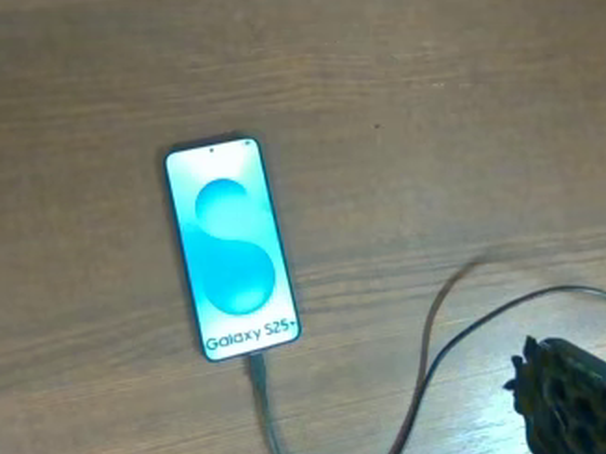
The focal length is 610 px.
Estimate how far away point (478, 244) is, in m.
0.510
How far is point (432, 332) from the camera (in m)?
0.487
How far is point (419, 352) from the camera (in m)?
0.482
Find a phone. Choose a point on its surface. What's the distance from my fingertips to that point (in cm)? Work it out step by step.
Where the fingertips would meet: pixel (246, 366), depth ≈ 9.5 cm
Phone: pixel (237, 268), depth ≈ 45.3 cm
Forward = object depth - fingertip depth = 45.3 - 9.5 = 35.8 cm
Right of the fingertips ≈ -1.1 cm
Down from the fingertips ≈ 5.3 cm
Total distance = √(forward² + right² + down²) = √(35.8² + (-1.1)² + 5.3²) = 36.2 cm
